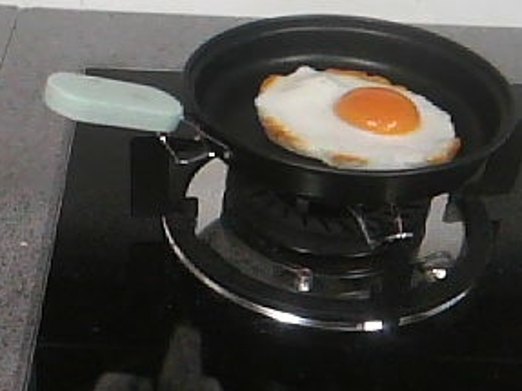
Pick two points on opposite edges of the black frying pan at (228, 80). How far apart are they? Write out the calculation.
Real size ≈ 22.2 cm
Opposite edges: (46, 91), (512, 120)
Size in the image = √((512 - 46)² + (120 - 91)²) = 467 px
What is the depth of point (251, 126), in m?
0.45
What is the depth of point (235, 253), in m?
0.46
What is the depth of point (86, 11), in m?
0.71
